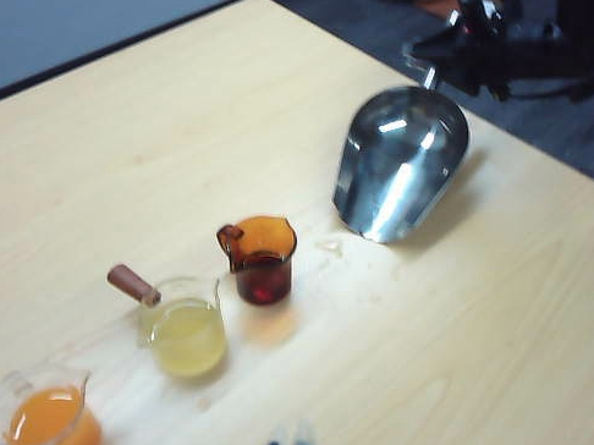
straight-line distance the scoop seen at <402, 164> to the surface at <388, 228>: 6.7 cm.
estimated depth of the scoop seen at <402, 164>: 54.9 cm.
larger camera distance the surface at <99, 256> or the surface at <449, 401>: The surface at <99, 256>.
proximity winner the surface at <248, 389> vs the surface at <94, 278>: The surface at <248, 389>.
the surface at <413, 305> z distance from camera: 49.0 cm.
